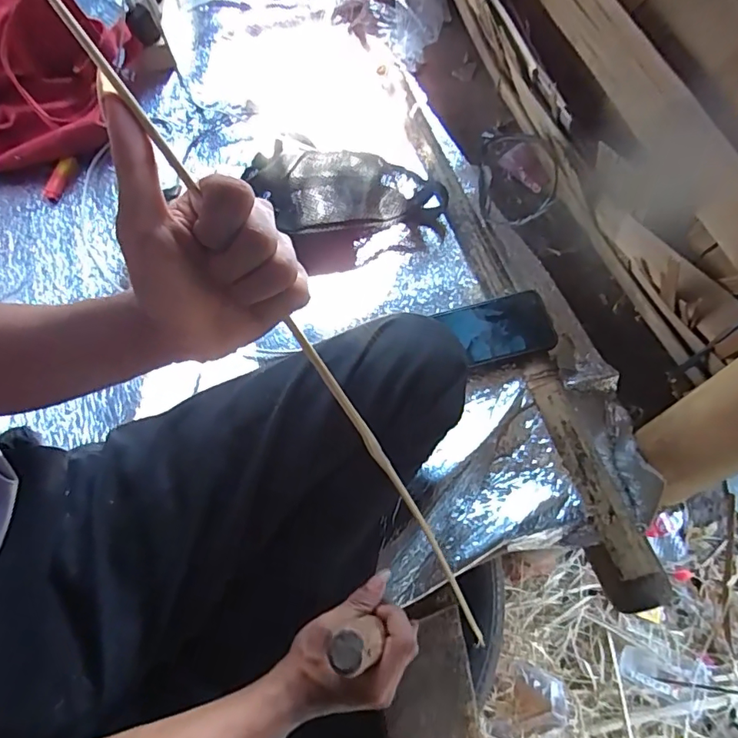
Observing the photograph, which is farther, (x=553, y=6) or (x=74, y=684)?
(x=553, y=6)

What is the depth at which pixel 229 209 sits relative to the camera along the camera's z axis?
23.0cm

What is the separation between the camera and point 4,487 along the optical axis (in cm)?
33.6

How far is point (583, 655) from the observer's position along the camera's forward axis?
0.982 metres

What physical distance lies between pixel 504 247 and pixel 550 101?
6.76 inches

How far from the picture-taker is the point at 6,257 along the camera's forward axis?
63.6cm

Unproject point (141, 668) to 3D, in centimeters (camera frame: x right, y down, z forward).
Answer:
(-17.5, 22.8, 37.4)

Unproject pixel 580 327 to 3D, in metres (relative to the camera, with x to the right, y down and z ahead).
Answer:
(0.262, -0.052, 0.653)

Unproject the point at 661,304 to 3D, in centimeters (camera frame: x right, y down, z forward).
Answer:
(30.9, -6.8, 56.3)

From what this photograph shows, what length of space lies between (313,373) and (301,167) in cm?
34.5

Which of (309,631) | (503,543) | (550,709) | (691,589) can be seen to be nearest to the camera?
(309,631)

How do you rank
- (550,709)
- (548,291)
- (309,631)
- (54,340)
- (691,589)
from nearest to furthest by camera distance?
(54,340) < (309,631) < (548,291) < (550,709) < (691,589)

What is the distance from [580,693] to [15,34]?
138.4 centimetres

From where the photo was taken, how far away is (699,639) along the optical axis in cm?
105.2

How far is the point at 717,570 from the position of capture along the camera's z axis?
43.99 inches

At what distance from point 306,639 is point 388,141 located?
67.0cm

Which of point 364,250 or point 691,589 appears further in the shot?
point 691,589

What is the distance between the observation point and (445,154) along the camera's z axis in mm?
755

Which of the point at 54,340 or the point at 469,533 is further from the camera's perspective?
the point at 469,533

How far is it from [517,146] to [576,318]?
293 millimetres

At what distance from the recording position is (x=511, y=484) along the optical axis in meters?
0.561

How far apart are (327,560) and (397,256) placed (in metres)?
0.407

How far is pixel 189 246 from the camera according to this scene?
24.3 cm
